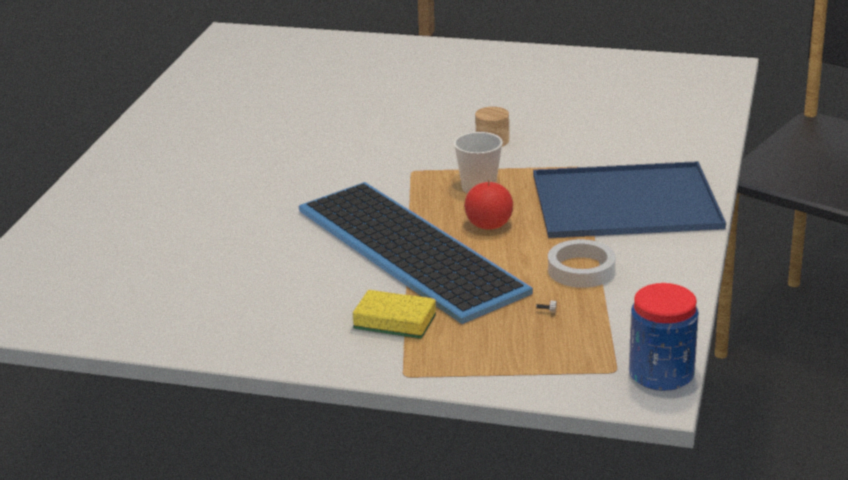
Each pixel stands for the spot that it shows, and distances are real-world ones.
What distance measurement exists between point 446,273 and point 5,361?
0.643m

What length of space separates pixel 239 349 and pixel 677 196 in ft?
2.557

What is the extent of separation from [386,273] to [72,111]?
2789 mm

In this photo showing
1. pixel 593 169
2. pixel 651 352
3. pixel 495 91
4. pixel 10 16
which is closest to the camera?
pixel 651 352

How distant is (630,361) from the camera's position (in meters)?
2.063

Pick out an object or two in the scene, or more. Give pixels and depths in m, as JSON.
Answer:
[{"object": "jar", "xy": [663, 336], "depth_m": 2.001}, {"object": "cylinder", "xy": [493, 122], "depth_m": 2.669}]

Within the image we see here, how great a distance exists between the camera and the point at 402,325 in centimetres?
217.1

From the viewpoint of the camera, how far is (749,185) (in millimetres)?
3324

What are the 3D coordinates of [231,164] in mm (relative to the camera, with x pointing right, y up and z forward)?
(-330, 129, 2673)

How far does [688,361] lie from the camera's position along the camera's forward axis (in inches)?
80.00

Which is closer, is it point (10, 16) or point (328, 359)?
point (328, 359)

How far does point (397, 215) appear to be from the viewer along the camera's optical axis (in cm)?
245.5

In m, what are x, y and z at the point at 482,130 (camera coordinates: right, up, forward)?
(0.101, 0.188, 2.683)

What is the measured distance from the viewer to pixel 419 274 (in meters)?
2.295

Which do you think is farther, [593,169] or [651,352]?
[593,169]

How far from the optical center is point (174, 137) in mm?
2774

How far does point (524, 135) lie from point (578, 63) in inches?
13.18

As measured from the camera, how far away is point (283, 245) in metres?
2.421
